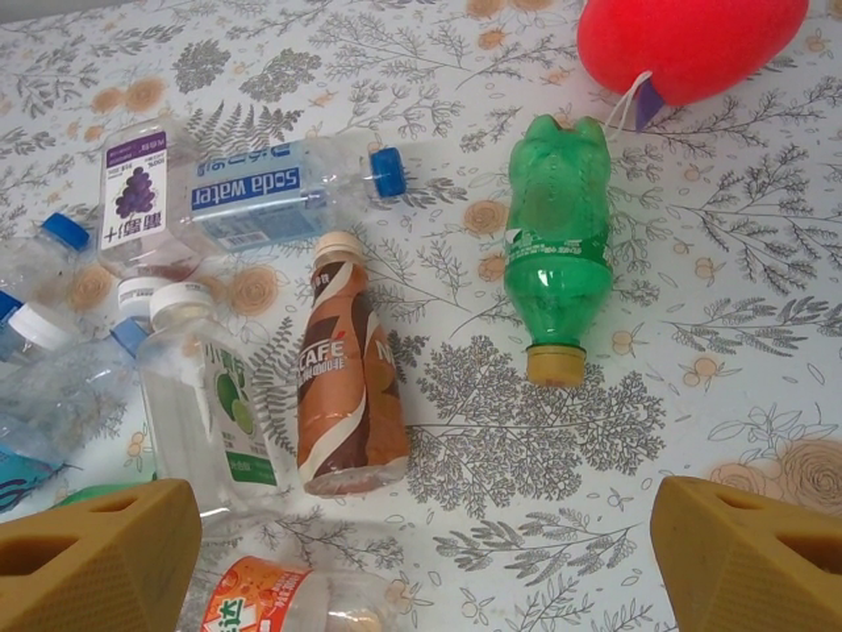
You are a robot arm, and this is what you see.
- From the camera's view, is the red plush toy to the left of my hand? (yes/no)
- no
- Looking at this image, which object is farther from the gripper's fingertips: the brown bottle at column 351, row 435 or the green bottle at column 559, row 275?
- the green bottle
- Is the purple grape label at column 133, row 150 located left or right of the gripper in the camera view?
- left
